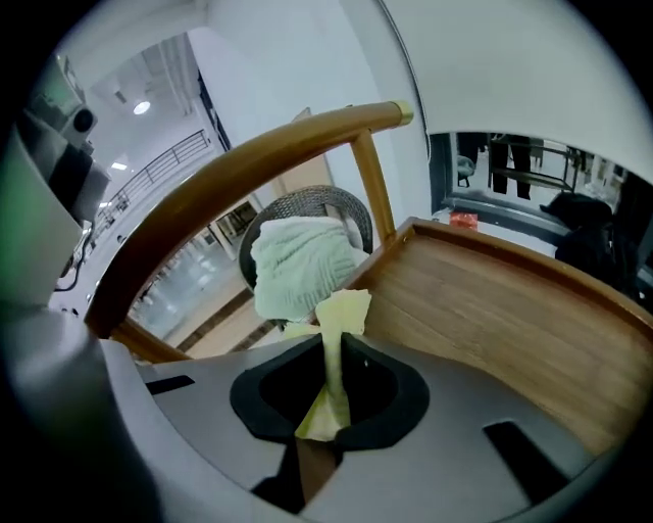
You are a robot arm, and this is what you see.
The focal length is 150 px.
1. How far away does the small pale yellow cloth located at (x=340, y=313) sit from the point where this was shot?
4.6 inches
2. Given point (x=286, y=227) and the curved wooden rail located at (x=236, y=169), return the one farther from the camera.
point (x=286, y=227)
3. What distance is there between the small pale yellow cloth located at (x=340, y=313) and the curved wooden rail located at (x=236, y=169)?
4.6 inches
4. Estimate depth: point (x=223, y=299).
40.7 inches
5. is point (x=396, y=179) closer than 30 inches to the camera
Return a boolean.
true
